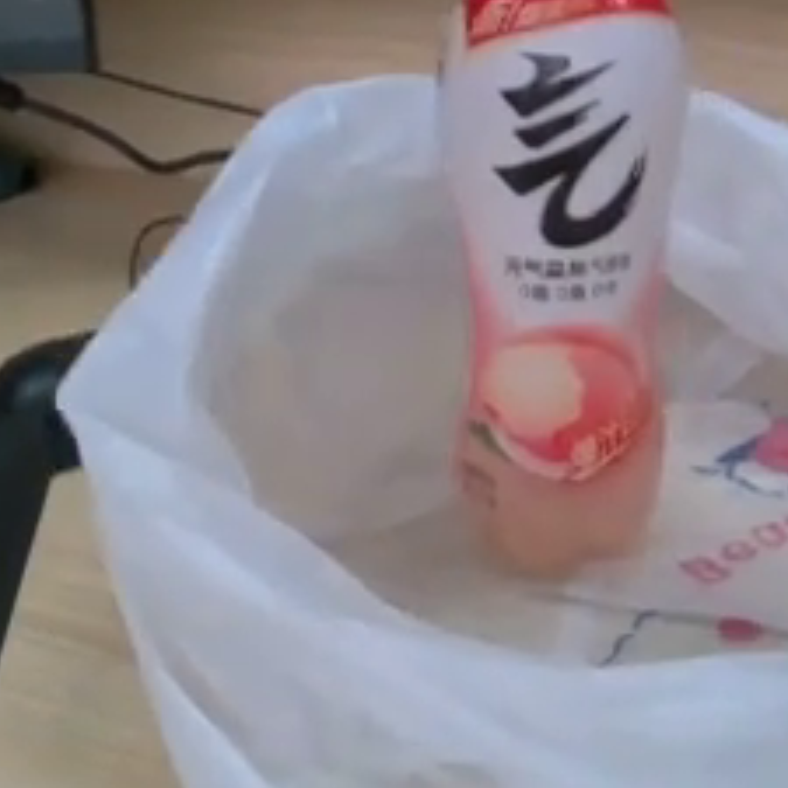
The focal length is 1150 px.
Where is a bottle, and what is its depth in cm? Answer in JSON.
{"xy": [565, 47], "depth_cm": 27.7}
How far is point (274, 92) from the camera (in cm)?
65.4
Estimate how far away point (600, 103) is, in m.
0.281
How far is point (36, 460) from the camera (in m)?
0.118
